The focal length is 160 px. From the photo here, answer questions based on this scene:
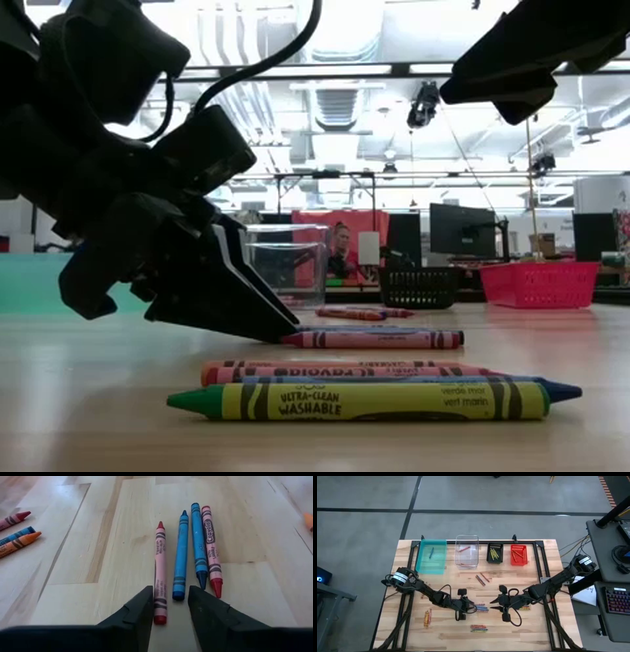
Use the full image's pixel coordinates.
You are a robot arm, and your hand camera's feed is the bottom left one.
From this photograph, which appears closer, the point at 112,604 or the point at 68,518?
the point at 112,604

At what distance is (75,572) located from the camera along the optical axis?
0.429ft

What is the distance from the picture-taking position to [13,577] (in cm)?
13.4

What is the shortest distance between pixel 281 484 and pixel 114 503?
0.182m

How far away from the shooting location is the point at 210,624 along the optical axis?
0.243ft

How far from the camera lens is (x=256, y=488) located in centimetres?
16.7

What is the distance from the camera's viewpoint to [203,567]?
4.44 inches

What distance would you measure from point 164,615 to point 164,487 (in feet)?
0.487

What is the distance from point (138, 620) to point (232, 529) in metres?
0.120

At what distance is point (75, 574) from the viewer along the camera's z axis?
129 millimetres

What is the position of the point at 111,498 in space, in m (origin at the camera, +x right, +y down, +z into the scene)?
(-0.054, -0.078, 0.182)

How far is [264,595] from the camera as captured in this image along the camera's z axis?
0.106m

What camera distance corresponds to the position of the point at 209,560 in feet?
0.384

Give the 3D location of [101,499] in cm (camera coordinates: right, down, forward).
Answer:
(-6.6, -7.7, 18.4)

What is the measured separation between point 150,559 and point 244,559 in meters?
0.073

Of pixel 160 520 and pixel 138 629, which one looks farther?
pixel 160 520
